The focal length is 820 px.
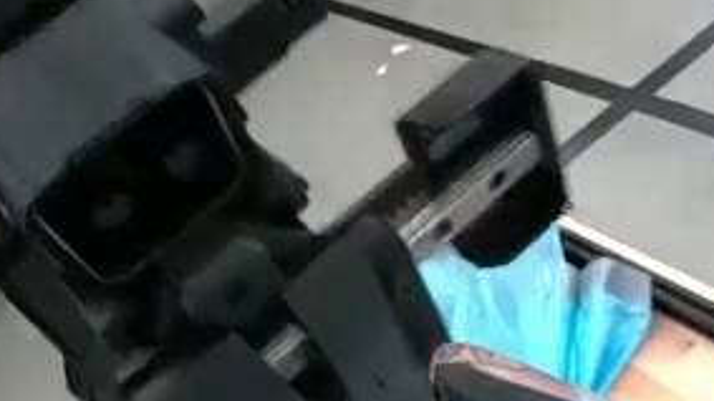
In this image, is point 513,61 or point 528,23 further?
point 528,23

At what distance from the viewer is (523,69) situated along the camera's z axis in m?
0.20

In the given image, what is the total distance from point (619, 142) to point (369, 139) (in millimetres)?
747

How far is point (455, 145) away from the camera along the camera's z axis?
0.20 m

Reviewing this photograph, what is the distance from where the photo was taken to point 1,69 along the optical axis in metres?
0.17

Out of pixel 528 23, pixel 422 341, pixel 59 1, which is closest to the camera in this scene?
pixel 422 341

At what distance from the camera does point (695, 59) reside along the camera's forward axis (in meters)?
2.17

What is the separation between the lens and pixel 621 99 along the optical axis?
7.114 feet

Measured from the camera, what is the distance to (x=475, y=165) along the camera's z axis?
0.21m

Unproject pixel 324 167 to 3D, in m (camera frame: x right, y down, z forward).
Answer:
(-0.097, -0.094, 2.455)

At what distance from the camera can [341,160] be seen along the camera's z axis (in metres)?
2.45

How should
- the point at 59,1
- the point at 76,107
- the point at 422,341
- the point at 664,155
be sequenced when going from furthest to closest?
the point at 664,155 > the point at 59,1 > the point at 422,341 > the point at 76,107

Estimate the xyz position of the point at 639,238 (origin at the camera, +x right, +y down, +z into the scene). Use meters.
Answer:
(0.611, 0.084, 1.769)

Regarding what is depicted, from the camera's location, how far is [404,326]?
18.2cm

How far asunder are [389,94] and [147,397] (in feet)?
8.18

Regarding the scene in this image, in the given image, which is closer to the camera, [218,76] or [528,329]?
[218,76]

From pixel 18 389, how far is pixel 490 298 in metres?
1.84

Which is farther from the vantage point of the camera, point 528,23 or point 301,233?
point 528,23

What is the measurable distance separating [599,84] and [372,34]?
99.3cm

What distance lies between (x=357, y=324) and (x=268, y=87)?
285.4 centimetres

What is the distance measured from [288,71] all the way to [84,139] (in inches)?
113.46

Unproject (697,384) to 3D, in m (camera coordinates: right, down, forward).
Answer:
(0.251, 0.136, 0.593)

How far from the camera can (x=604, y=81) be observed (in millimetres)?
2251
